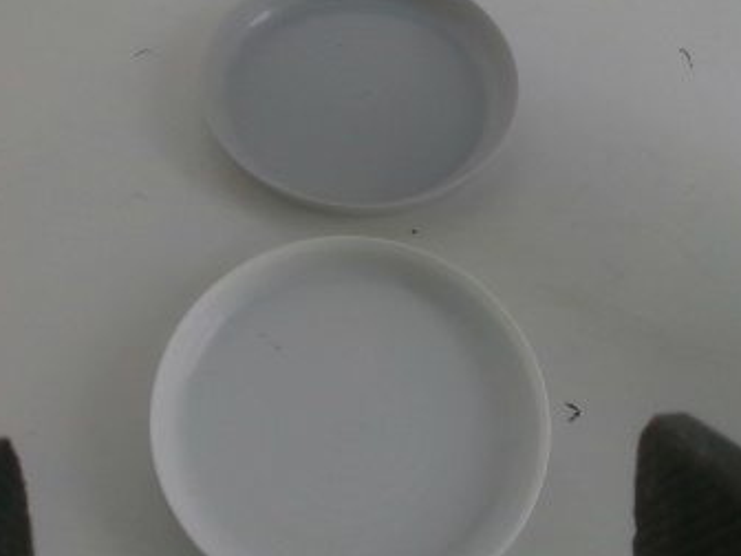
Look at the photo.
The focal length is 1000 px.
**Question:** In this wrist-cam shot, is the white bowl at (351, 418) right of the fingers? Reply YES or NO.
**Answer:** YES

**Question:** Estimate how much forward motion is left before the fingertips draw even with the white bowl. Tell me briefly.
**Answer:** Roughly 32.8 centimeters.

